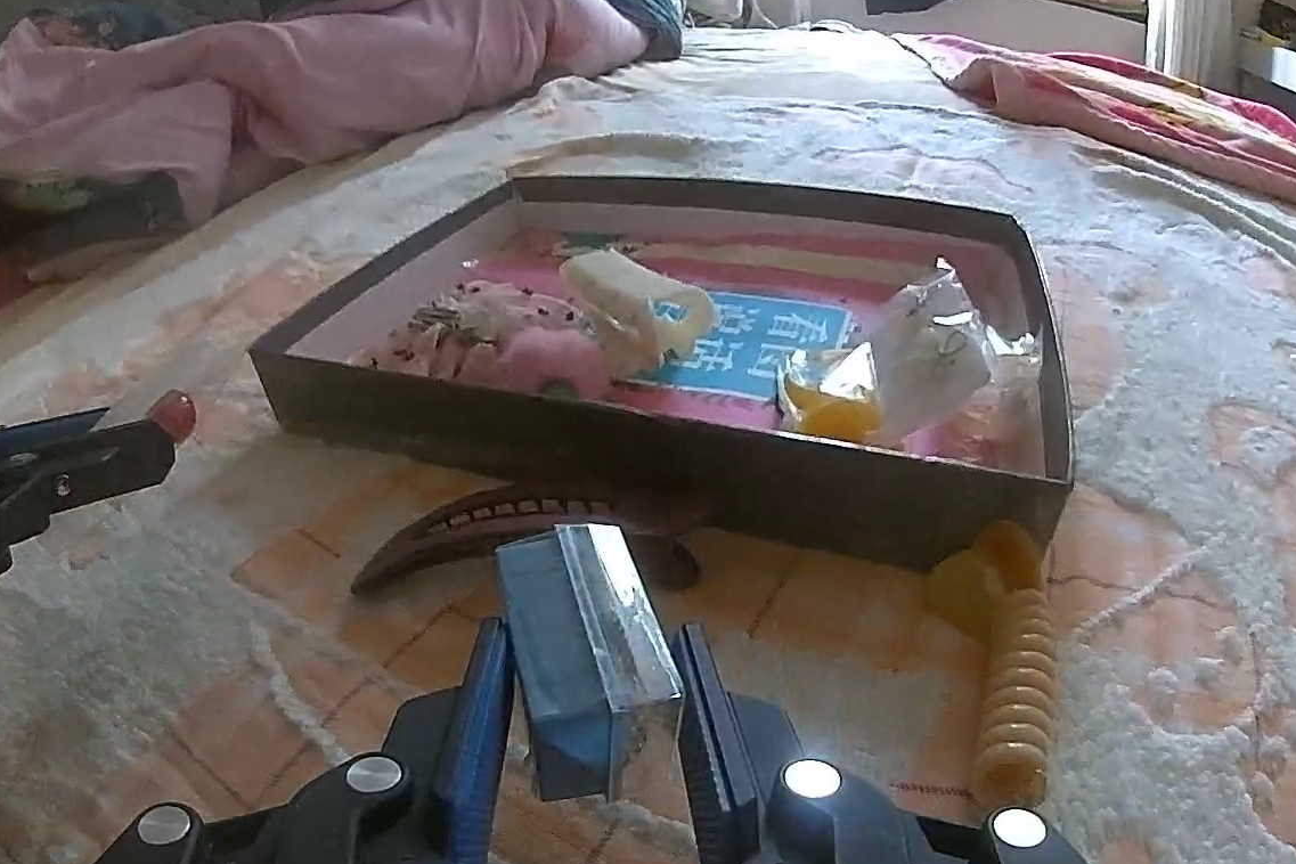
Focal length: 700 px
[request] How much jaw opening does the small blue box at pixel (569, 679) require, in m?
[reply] roughly 0.024 meters
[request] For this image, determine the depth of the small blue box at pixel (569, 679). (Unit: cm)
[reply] roughly 10.2 centimeters
